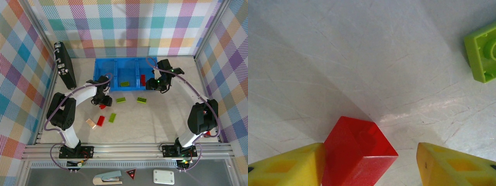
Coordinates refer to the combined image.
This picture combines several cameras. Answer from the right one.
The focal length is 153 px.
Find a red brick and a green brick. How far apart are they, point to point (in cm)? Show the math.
Red brick: pixel (358, 155), depth: about 8.3 cm
Green brick: pixel (482, 54), depth: about 9.3 cm
Gap across the image: about 9.6 cm
Depth gap = 9.3 - 8.3 = 1.0 cm
Total distance = sqrt(gap across the image^2 + depth gap^2) = sqrt(9.6^2 + 1.0^2) = 9.7 cm
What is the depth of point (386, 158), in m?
0.091
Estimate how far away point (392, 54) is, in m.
0.100
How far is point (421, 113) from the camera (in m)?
0.117
